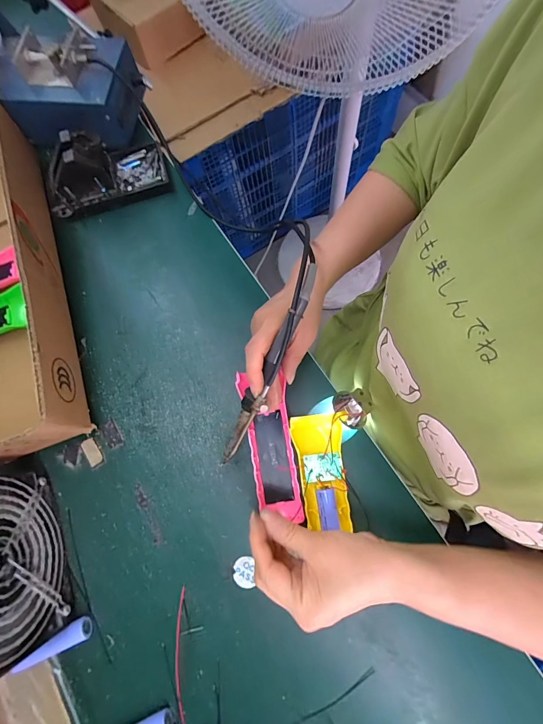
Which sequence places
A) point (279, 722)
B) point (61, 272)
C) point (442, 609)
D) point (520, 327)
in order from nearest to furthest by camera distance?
point (520, 327) < point (442, 609) < point (279, 722) < point (61, 272)

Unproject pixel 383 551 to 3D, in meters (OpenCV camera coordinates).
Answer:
(0.084, 0.141, 0.241)

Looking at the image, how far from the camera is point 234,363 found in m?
0.37

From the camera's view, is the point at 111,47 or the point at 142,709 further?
the point at 111,47

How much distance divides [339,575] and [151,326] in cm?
31.9

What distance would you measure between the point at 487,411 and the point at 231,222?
1030 mm

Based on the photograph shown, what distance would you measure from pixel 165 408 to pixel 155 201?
0.911 ft

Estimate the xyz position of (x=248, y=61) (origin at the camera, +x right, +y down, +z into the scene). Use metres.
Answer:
(-0.035, -0.458, 0.490)

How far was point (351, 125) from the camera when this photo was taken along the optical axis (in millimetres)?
659

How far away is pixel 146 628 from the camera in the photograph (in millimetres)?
308

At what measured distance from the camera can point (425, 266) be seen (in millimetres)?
217

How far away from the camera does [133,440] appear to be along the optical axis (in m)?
0.35

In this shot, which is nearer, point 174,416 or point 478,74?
point 478,74

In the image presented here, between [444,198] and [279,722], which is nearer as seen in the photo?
[444,198]

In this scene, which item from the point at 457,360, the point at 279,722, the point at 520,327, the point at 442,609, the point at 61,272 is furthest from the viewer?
the point at 61,272

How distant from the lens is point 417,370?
22.6 centimetres

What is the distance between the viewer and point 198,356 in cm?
37.6

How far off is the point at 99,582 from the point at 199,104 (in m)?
1.00

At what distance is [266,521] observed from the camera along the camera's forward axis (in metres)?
0.26

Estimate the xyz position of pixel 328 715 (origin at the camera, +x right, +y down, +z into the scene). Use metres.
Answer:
(0.051, 0.313, 0.285)

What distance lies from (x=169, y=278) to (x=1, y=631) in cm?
35.5

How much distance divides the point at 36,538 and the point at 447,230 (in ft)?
1.38

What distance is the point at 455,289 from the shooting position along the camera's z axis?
201 mm
